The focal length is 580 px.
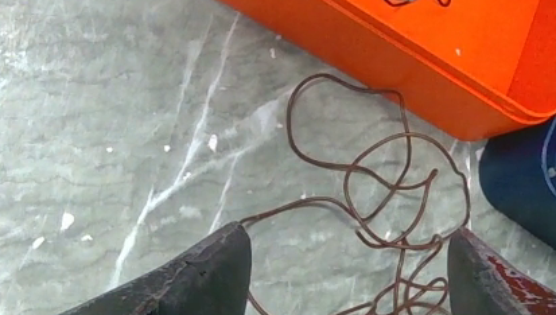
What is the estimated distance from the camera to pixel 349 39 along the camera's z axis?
257mm

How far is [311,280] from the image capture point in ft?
0.89

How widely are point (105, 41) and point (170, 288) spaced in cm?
18.5

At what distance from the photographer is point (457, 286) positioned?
0.13 m

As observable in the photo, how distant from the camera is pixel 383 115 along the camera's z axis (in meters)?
0.29

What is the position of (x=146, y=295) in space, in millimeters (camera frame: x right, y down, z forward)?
(-21, 23, 100)

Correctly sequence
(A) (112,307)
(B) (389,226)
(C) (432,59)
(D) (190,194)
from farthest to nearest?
(B) (389,226)
(D) (190,194)
(C) (432,59)
(A) (112,307)

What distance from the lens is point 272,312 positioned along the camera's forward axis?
0.27 metres

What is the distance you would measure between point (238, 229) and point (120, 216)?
128 mm

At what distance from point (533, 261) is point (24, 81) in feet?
0.87

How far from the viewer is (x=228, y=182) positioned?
268 mm

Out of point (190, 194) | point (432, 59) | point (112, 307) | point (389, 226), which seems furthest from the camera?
point (389, 226)

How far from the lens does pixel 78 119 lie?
0.26 m

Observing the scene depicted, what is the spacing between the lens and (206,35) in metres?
0.28

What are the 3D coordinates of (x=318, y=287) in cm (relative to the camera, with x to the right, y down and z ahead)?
(2.0, 6.1, 27.3)

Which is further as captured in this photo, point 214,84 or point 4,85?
point 214,84

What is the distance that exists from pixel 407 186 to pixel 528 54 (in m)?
0.10

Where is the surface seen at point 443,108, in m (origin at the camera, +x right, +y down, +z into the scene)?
(0.081, -0.024, 0.277)

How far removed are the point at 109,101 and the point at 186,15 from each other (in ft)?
0.17

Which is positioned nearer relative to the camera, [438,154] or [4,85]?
[4,85]

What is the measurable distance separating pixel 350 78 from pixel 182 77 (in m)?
0.08

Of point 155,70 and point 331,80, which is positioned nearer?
point 155,70

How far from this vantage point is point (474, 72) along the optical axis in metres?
0.31
